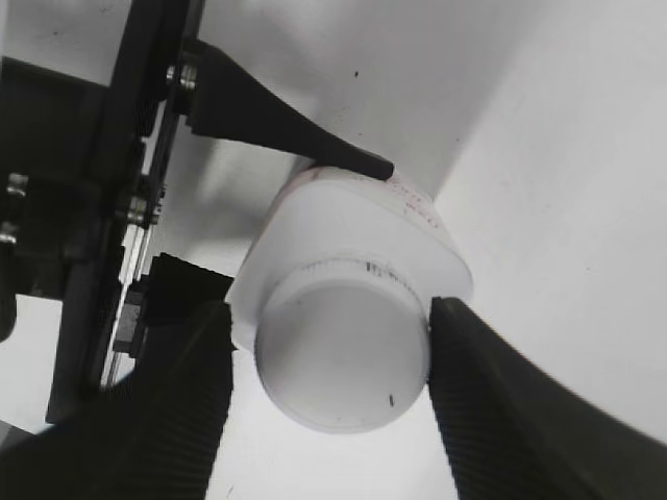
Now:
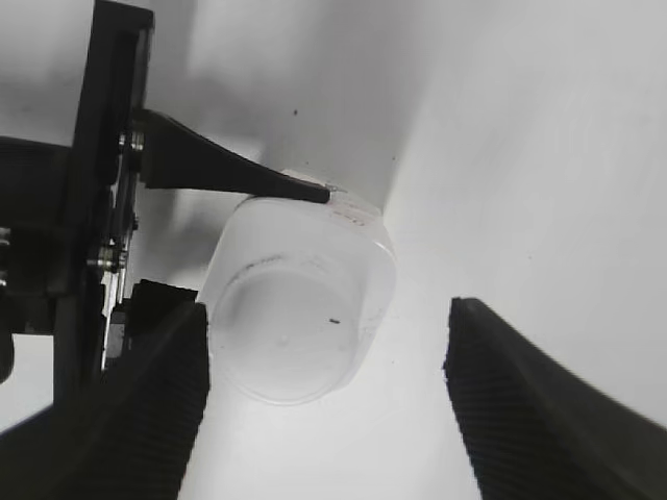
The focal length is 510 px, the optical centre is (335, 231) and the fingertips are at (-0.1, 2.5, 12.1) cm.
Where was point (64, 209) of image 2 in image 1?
[92, 161]
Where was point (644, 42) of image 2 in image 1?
out of view
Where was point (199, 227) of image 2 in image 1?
[232, 195]
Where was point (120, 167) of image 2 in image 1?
[160, 114]
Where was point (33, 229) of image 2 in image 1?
[54, 181]
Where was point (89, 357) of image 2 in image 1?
[97, 329]
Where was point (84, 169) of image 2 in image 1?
[122, 108]
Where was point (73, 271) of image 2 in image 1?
[94, 234]
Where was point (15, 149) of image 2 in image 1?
[42, 81]
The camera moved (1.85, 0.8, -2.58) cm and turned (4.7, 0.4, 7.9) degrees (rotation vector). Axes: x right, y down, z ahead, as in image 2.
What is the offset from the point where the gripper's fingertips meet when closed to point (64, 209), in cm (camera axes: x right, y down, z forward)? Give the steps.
Match in image 1: (92, 161)
Lens distortion: small
Without the rotation = (92, 161) rotated by (-4.7, -0.4, -7.9) degrees = (84, 237)
Parallax in y = 237 − 209 = 28 px
Pixels from centre = 237 − 231 = 6 px
Depth = (focal length × move down − pixels from centre × move ahead) / parallax = (510 × 0.8 − 6 × (-2.58)) / 28 = (408 − (-15.48)) / 28 = 423.48 / 28 = 15.1 cm
Right of the camera = (x − centre x) × depth / focal length = (64 − 335) × 15.1 / 510 = -8.0 cm
Down from the camera = (y − centre y) × depth / focal length = (209 − 231) × 15.1 / 510 = -0.7 cm
Offset = (right, down, depth) − fingertips = (-8.0, -0.7, 15.1) − (-0.1, 2.5, 12.1) = (-7.9, -3.2, 3.0) cm
Between the fingers? no
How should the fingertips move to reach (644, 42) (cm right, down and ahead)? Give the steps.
Match in image 1: out of view, so can't triangulate
Depth ≈ 22.7 cm
Right of the camera ≈ 13.6 cm
Down from the camera ≈ -8.3 cm
Offset = (right, down, depth) − fingertips = (13.6, -8.3, 22.7) − (-0.1, 2.5, 12.1) = (13.7, -10.8, 10.6) cm
Between the fingers? no
